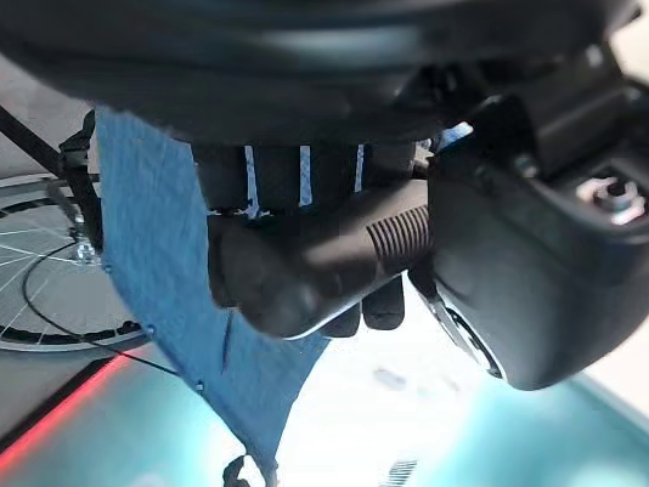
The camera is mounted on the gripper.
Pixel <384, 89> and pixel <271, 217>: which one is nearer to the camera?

pixel <384, 89>

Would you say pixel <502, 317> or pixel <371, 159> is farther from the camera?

pixel <371, 159>

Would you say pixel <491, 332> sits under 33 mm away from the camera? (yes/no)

no

